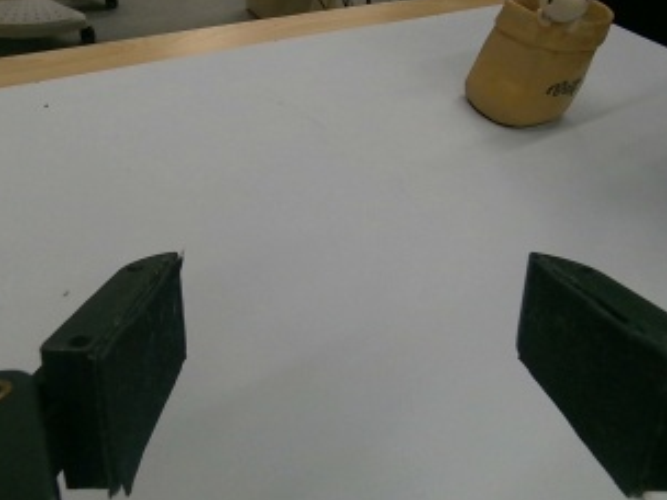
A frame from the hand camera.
Query: the surface at [433, 40] or the surface at [20, 93] nearer to camera
(A) the surface at [20, 93]
(B) the surface at [433, 40]
Result: A
Query: Identify the one closer to the camera: the surface at [88, 36] or the surface at [106, 362].
(A) the surface at [88, 36]
(B) the surface at [106, 362]
Result: B
Query: is the surface at [606, 143] behind the surface at [110, 16] depth-wise
(A) Yes
(B) No
Result: B
Query: Tell me how far into the scene the surface at [115, 112] sits, measured from the camera.
(A) 26 inches
(B) 13 inches
(C) 37 inches
(D) 18 inches
Result: B
